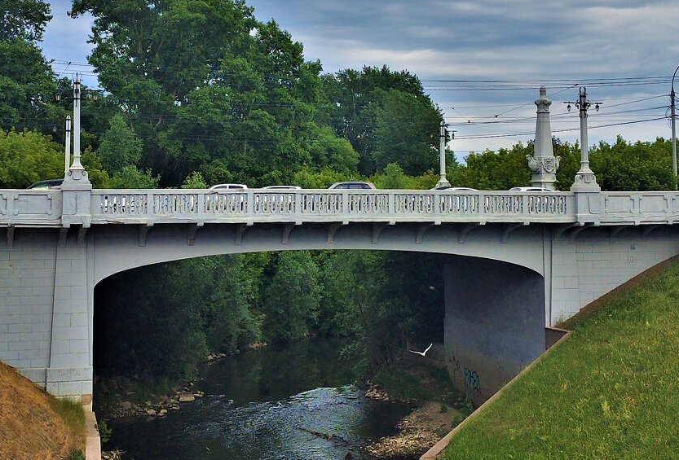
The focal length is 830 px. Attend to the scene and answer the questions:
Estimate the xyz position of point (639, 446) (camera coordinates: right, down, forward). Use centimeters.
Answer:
(910, 659, 2578)

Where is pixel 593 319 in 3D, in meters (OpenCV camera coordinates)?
(10.56, 3.74, 35.31)

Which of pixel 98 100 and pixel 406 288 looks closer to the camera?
pixel 406 288

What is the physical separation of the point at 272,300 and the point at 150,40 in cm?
2427

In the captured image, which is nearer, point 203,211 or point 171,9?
point 203,211

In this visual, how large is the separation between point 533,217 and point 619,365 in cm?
725

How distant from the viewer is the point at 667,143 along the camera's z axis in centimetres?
5679

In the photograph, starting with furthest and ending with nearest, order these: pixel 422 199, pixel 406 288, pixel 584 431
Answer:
1. pixel 406 288
2. pixel 422 199
3. pixel 584 431

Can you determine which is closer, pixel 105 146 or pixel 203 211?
pixel 203 211

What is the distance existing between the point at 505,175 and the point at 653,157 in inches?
359

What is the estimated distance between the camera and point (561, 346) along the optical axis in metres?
34.6

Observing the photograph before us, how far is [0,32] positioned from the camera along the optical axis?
2681 inches

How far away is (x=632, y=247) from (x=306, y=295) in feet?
121

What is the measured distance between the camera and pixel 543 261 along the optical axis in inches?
1441

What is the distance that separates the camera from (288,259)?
2764 inches

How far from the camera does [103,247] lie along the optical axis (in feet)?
98.9

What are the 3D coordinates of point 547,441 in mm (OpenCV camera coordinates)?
(6984, 7137, 28411)

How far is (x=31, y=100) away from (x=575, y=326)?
155 feet

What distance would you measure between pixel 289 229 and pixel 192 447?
37.7ft

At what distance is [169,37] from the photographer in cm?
6833

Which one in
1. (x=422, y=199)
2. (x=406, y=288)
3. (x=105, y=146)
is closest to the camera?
(x=422, y=199)

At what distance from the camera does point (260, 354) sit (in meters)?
62.6

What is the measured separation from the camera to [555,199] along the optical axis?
3553 centimetres
